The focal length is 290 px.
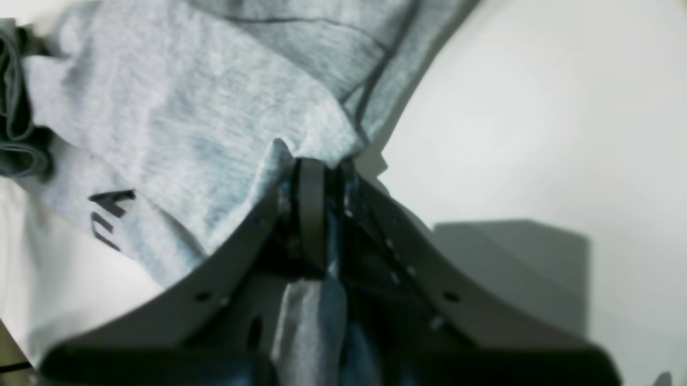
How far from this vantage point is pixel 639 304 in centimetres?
8.7

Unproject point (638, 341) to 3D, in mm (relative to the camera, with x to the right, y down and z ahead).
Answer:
(89, 45, 87)

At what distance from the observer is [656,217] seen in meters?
0.08

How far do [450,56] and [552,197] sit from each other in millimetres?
59

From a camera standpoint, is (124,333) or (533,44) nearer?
(124,333)

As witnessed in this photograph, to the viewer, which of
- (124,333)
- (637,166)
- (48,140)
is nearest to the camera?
(124,333)

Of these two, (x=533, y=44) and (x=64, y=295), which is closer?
(x=533, y=44)

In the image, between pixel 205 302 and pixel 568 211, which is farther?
pixel 568 211

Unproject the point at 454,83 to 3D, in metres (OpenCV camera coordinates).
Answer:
(0.039, -0.039, 0.105)

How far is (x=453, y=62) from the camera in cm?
10.5

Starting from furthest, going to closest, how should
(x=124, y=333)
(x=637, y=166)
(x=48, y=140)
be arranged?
(x=48, y=140)
(x=637, y=166)
(x=124, y=333)

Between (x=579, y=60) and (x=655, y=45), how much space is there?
1.8 cm

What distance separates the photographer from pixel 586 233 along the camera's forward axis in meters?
0.09

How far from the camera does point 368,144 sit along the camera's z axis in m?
0.12

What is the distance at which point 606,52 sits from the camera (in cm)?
8.6

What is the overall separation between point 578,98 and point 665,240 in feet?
0.16

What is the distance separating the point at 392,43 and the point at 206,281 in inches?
3.80

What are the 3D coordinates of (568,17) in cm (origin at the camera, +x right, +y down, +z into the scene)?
(6.9, -5.4, 9.0)

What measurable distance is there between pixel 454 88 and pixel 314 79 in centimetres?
5.1

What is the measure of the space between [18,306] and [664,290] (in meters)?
0.48

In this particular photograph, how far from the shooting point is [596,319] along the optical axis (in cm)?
9.1

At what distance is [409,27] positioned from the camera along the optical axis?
0.341 feet

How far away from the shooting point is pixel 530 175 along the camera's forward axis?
0.318 feet
